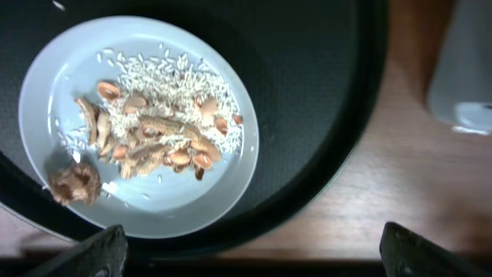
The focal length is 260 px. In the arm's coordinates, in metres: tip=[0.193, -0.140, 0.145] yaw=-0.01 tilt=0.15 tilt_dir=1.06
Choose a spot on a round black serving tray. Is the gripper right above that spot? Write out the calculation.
Round black serving tray: at (301, 45)
Where the gripper would land: (244, 131)
Gap right in the picture ~ 0.046 m
Gap up in the picture ~ 0.072 m
Picture right, in the arm's axes = (cos(yaw), sin(yaw)) = (cos(-0.01), sin(-0.01)) = (1.000, -0.010)
Picture up, in the arm's axes = (-sin(yaw), cos(yaw)) = (0.010, 1.000)
Move = gap right * picture right + gap up * picture up = 0.046 * (1.000, -0.010) + 0.072 * (0.010, 1.000) = (0.047, 0.072) m
Goal = tip + move = (0.193, -0.140) + (0.047, 0.072) = (0.240, -0.068) m
Distance to move = sqrt(0.047**2 + 0.072**2) = 0.086 m
Lined up (within 0.02 m)? 0.086 >= 0.02, so no
